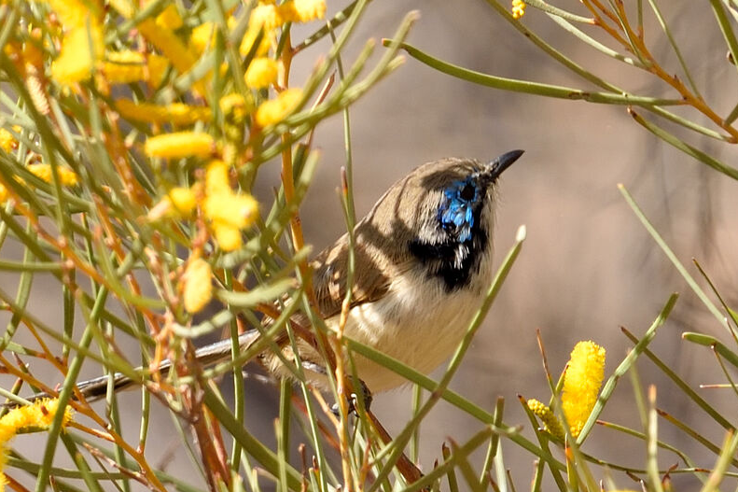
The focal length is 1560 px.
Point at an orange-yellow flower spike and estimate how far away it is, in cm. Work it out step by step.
Pixel: (582, 384)
Endpoints: (572, 435), (591, 342)
Size in pixels = √((591 - 572)² + (435 - 342)²) = 95 px
True size ≈ 2.4 cm
Distance from the camera = focal length × true size / size in pixels = 1560 × 2.4 / 95 = 39.4 cm
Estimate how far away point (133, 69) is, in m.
0.345
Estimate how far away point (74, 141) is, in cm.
36.2
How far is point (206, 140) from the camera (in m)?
0.336
